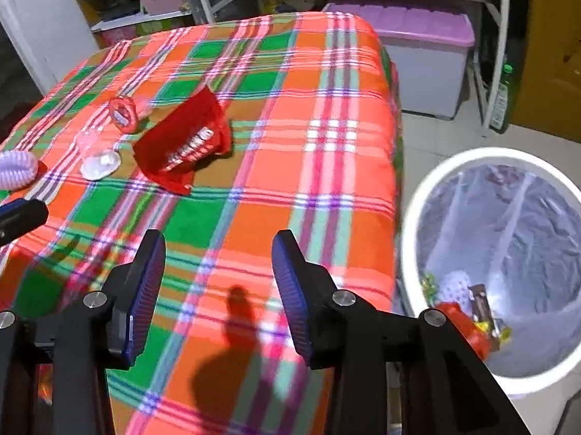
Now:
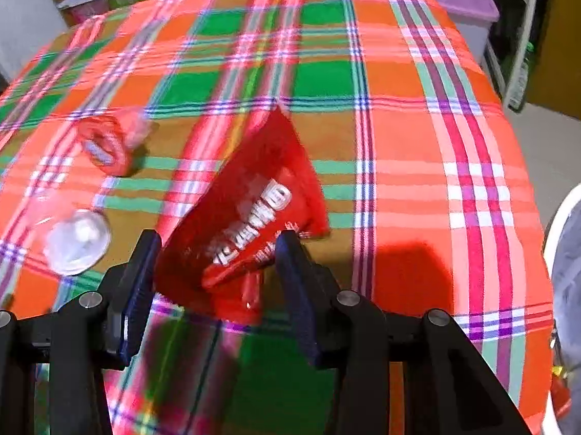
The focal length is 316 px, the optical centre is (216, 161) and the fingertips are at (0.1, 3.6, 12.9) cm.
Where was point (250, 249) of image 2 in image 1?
[187, 155]
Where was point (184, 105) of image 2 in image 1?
[174, 98]
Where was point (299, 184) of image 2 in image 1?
[219, 128]
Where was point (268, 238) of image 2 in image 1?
[197, 150]
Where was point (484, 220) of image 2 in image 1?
[329, 147]
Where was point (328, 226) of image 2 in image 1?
[232, 149]
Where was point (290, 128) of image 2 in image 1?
[227, 107]
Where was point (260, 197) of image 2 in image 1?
[197, 134]
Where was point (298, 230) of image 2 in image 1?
[213, 148]
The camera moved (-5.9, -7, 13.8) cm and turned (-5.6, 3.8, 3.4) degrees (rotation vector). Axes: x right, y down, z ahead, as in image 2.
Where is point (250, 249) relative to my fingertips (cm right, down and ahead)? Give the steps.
Same point in image 1: (187, 155)
Lens distortion: small
Without the rotation = (187, 155) rotated by (5.6, -3.8, -3.4) degrees = (164, 126)
Disparity in y = 126 - 249 = -123 px
Pixels from centre = 126 - 161 = -35 px
Depth = (focal length × move down - pixels from centre × move ahead) / disparity = (316 × (-7) - (-35) × 13.8) / (-123) = (-2212 - (-483)) / (-123) = -1729 / (-123) = 14.1 cm
Right of the camera ≈ 1.6 cm
Down from the camera ≈ 4.1 cm
Offset = (right, down, depth) - fingertips = (1.6, 4.1, 14.1) - (0.1, 3.6, 12.9) = (1.5, 0.5, 1.2) cm
Between the fingers? maybe
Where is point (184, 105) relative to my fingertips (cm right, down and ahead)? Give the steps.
Same point in image 1: (174, 98)
Lens distortion: small
Without the rotation = (174, 98) rotated by (5.6, -3.8, -3.4) degrees = (146, 68)
Disparity in x = 146 - 184 = -38 px
Pixels from centre = 146 - 216 = -70 px
Depth = (focal length × move right - pixels from centre × move ahead) / disparity = (316 × (-5.9) - (-70) × 13.8) / (-38) = (-1864.4 - (-966)) / (-38) = -898.4 / (-38) = 23.6 cm
Right of the camera = (x - centre x) × depth / focal length = (184 - 216) × 23.6 / 316 = -2.4 cm
Down from the camera = (y - centre y) × depth / focal length = (105 - 161) × 23.6 / 316 = -4.2 cm
Offset = (right, down, depth) - fingertips = (-2.4, -4.2, 23.6) - (0.1, 3.6, 12.9) = (-2.5, -7.8, 10.7) cm
Between the fingers? no
